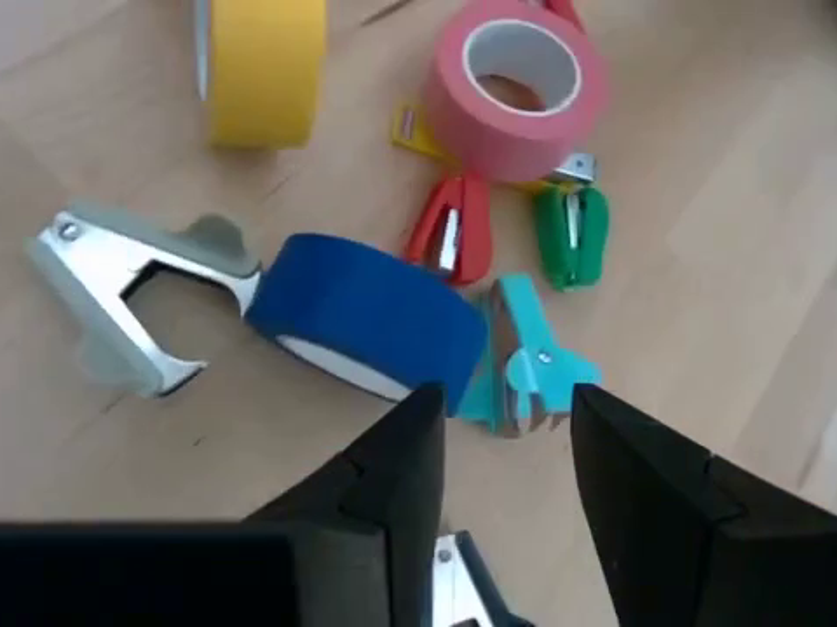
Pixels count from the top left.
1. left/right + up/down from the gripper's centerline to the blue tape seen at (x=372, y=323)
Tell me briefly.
Slide 1.2 inches left and 0.3 inches up.
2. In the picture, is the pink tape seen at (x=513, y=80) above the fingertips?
Yes.
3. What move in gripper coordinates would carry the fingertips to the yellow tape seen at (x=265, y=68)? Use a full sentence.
It's 2.2 inches left, 2.5 inches up and 2.0 inches forward in the gripper's frame.
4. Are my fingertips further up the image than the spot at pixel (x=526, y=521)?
Yes.
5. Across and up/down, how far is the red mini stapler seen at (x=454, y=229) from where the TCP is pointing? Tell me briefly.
You'd go 0.5 inches left and 0.6 inches up.
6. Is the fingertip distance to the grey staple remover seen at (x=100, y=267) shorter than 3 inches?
No.
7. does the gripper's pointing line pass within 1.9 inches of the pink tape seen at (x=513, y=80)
No.
